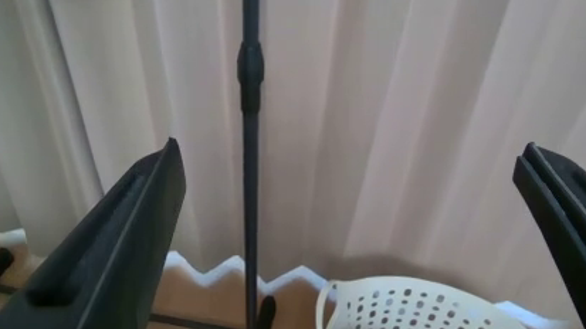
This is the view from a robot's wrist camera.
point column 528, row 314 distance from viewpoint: 1.25 metres
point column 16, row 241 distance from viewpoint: 1.36 metres
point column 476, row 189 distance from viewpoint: 0.98 metres
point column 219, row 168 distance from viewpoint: 1.09 metres
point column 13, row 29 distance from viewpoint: 0.92 metres
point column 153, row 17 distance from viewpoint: 0.84 metres
